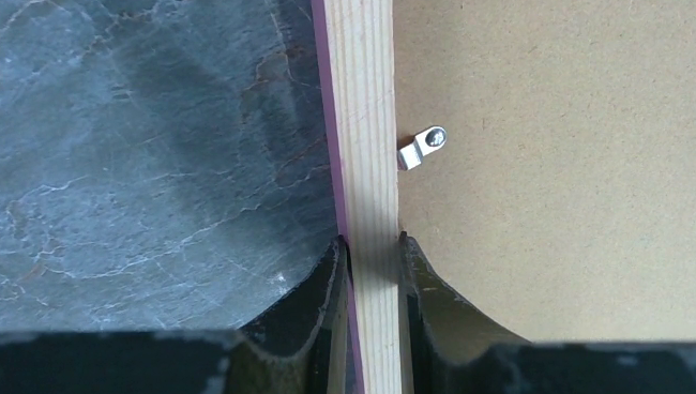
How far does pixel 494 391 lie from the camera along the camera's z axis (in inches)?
1.34

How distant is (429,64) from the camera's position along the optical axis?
12.9cm

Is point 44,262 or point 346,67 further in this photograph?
point 44,262

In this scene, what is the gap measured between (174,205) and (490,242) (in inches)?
4.30

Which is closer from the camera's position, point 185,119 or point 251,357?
point 251,357

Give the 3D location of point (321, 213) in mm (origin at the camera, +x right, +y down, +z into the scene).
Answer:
(-8, 5, 152)

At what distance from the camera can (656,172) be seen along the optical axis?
0.556ft

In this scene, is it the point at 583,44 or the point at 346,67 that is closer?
the point at 346,67

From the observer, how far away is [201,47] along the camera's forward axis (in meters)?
0.117

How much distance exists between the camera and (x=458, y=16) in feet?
0.407

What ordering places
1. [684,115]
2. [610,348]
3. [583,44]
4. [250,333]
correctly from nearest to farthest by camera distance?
[610,348]
[250,333]
[583,44]
[684,115]

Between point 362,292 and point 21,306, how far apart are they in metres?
0.102

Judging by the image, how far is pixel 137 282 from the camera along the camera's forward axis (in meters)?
0.150

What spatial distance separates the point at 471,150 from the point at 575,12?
0.166 ft

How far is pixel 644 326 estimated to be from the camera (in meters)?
0.222

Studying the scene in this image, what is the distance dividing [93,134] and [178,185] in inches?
0.97

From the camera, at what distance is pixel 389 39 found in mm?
114

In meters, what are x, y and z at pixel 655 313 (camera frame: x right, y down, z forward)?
(0.153, 0.058, 0.219)

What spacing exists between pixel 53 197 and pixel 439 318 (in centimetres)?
10.8

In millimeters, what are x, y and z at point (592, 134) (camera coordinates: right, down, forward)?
(85, -22, 154)

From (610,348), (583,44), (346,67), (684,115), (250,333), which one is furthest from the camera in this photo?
(684,115)

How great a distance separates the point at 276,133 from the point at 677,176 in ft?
0.509

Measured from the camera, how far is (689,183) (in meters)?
0.176
